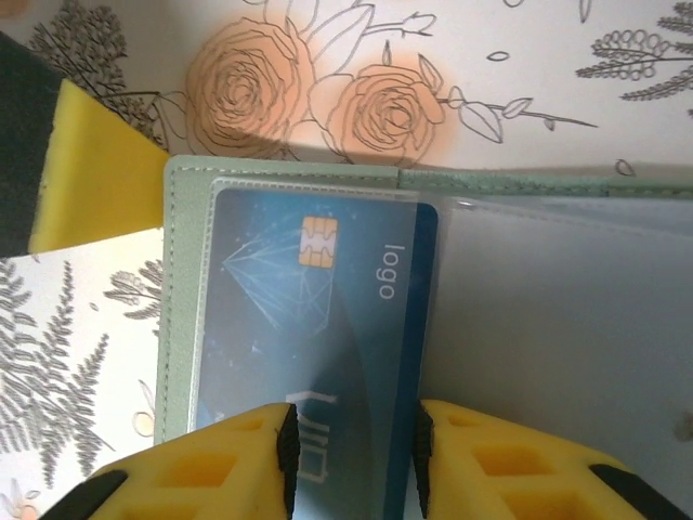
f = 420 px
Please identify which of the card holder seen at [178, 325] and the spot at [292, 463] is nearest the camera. The spot at [292, 463], by the look of it.
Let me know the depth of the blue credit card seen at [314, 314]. Maybe 9.4 cm.
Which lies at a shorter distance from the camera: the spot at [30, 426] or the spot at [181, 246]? The spot at [181, 246] is nearer the lens.
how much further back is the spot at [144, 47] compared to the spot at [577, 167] By about 3.7 cm.
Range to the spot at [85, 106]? It's 8.3 cm away.
